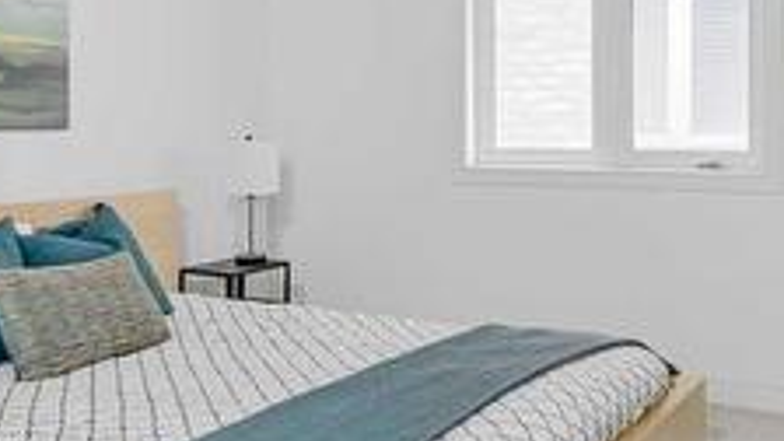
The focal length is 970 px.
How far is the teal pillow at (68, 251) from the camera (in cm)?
294.3
